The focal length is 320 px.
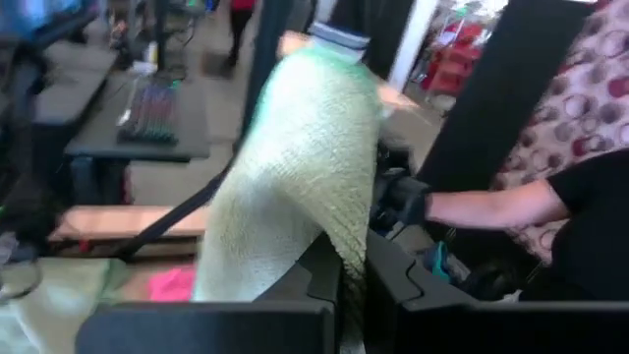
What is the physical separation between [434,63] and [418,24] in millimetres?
1632

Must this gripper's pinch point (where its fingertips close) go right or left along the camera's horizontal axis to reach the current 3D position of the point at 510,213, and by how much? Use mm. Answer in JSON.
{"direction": "right", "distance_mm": 416}

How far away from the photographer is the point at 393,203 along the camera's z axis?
1.861 feet

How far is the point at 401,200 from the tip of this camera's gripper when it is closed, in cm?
47.1

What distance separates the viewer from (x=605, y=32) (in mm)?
1566

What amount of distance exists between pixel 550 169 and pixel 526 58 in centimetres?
67.6

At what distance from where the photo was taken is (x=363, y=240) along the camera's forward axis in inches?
3.45

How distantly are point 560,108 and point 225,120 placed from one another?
8.173ft

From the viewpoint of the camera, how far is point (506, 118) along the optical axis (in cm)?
198.2

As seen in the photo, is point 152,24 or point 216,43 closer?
point 152,24

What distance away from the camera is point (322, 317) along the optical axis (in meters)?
0.035

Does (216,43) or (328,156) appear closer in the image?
(328,156)

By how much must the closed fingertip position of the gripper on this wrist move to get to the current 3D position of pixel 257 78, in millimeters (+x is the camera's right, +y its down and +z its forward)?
(-102, -177, 382)

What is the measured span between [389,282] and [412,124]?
13.599 ft

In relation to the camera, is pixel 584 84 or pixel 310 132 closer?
pixel 310 132

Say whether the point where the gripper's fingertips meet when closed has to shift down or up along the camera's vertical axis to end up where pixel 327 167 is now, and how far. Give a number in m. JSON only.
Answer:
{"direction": "up", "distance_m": 0.023}

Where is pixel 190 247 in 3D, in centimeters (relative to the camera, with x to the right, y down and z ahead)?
(-28.4, 15.0, 70.9)

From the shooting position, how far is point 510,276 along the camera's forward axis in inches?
68.51

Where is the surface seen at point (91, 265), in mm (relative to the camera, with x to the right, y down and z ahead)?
(-394, 150, 551)

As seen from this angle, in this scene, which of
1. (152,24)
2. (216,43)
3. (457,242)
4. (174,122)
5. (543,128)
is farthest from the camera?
(216,43)

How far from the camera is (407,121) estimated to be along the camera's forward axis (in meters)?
4.024

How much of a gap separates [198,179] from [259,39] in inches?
77.32

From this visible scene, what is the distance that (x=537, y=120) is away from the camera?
6.018 ft

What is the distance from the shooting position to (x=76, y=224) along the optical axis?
68.4 cm

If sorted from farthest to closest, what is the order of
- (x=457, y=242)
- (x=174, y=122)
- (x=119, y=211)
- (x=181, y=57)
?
(x=181, y=57) → (x=457, y=242) → (x=174, y=122) → (x=119, y=211)

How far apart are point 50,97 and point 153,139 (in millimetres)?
276

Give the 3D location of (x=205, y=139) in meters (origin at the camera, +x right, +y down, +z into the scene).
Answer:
(-0.356, -0.131, 1.017)
